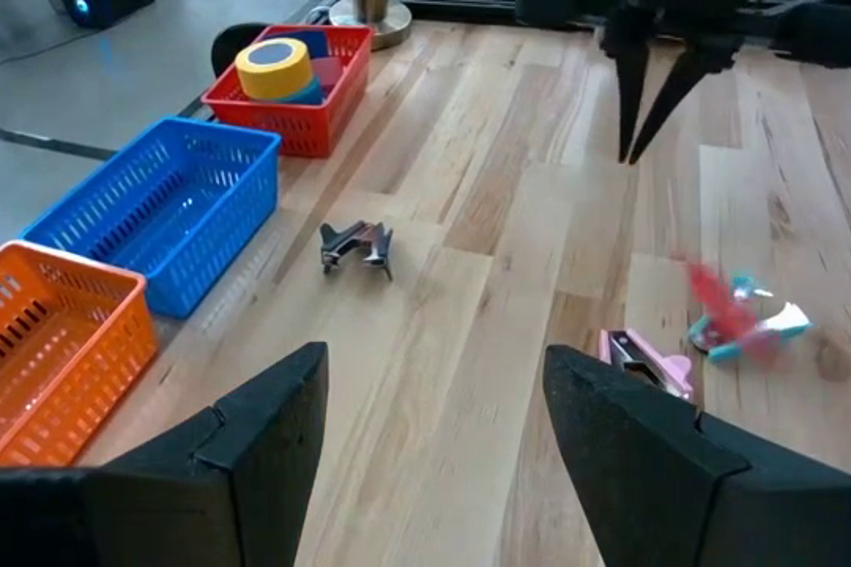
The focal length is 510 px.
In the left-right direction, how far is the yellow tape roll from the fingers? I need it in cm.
Left: 11.0 cm

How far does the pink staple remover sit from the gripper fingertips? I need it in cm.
21.1 cm

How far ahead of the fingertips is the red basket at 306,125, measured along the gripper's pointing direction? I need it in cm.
34.5 cm

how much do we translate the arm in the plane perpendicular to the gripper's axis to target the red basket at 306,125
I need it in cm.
Left: 8.3 cm, up: 3.9 cm

